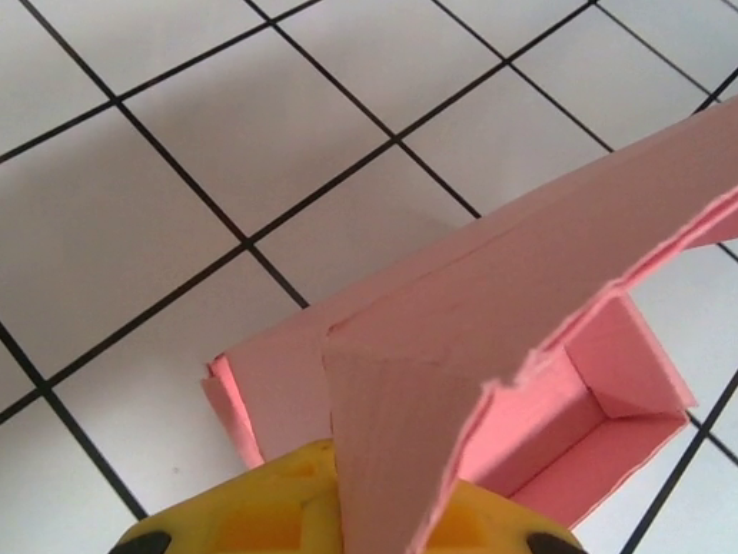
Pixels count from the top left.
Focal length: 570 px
**Depth of the point at [690, 258] from the viewer?
a) 5.8in
b) 12.2in
c) 52.5in
d) 25.3in**
b

**Which is further off, the point at [92, 474] or the point at [529, 544]?
a) the point at [529, 544]
b) the point at [92, 474]**
b

**camera to the point at [110, 53] longer than camera to the point at [509, 463]?
a) No
b) Yes**
b

**What distance is there between the point at [509, 463] and the point at [589, 437]?
a) 0.8in
b) 4.3in
c) 2.4in
d) 1.4in**
d

**The point at [589, 437]: less than 4in from camera?
a) No
b) Yes**
a

**At what distance from the camera does the point at [113, 384] appear?
a) 17.1in
b) 8.4in**
b

